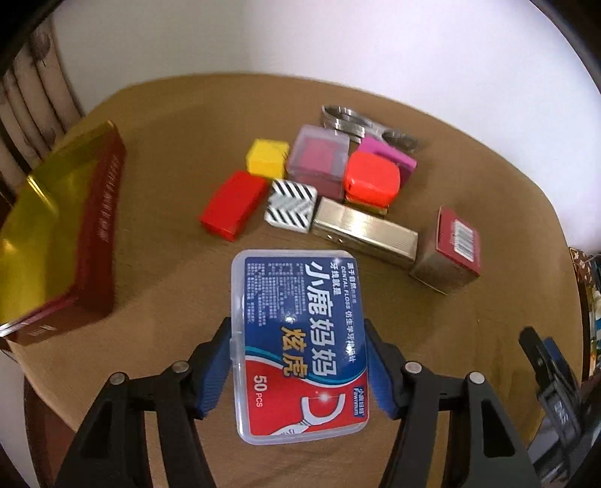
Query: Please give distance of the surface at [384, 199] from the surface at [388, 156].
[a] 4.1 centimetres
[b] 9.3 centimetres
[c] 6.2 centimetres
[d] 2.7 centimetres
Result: [c]
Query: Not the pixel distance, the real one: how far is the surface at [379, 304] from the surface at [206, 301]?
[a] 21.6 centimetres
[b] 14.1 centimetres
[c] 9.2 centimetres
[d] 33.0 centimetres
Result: [b]
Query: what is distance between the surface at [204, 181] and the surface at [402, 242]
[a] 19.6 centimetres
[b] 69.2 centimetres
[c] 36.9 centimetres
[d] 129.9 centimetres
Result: [a]
